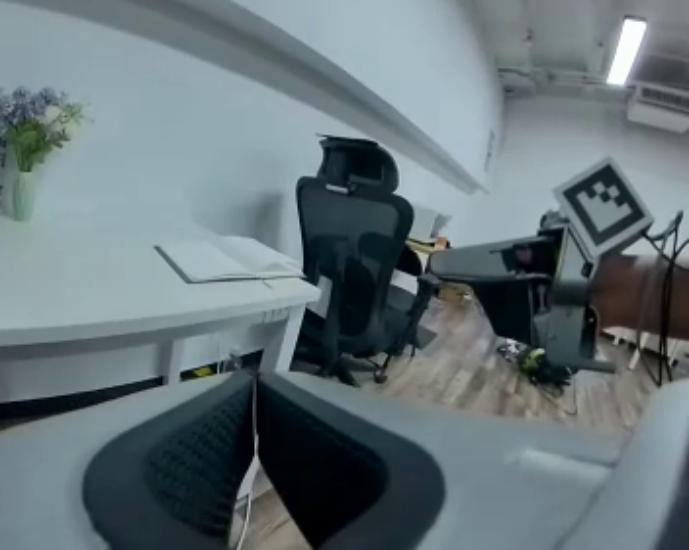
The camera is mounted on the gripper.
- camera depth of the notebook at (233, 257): 65 centimeters
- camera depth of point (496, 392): 194 centimeters
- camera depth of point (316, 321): 121 centimeters
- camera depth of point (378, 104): 147 centimeters
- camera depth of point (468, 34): 230 centimeters
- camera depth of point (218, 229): 104 centimeters
